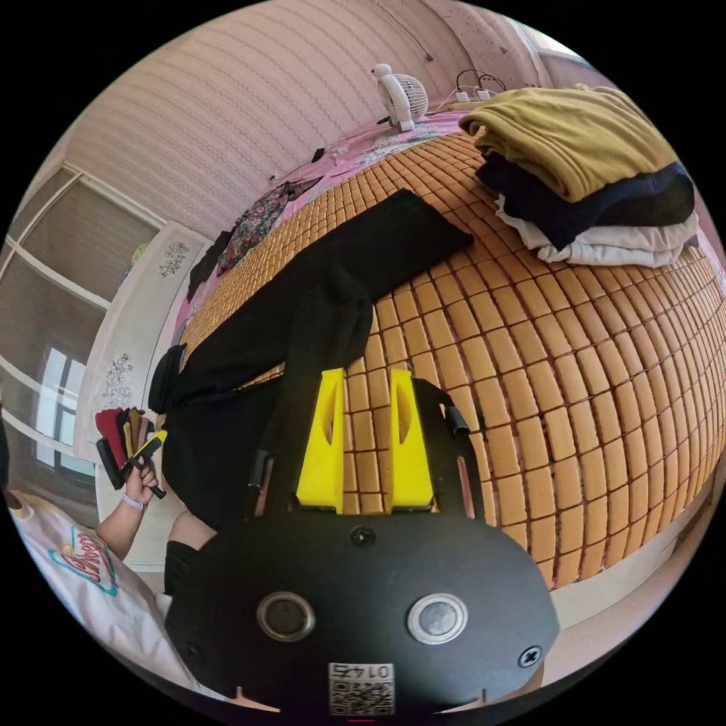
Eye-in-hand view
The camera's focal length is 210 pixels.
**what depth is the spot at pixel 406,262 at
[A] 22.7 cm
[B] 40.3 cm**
A

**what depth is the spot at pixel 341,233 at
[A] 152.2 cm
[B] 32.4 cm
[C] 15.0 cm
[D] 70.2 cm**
B

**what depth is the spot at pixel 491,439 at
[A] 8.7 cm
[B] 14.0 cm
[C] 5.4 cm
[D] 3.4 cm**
B

